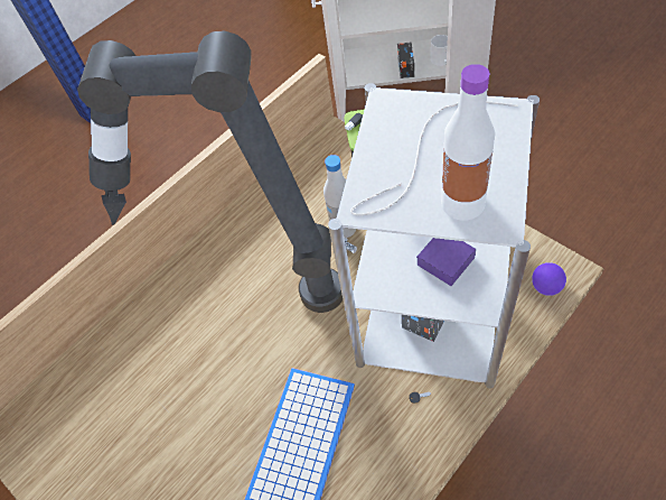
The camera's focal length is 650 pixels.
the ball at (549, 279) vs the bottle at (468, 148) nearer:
bottle
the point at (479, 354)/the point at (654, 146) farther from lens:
point at (654, 146)
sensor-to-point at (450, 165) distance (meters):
0.798
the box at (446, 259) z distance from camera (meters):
1.087
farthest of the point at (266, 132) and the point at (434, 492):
point at (434, 492)
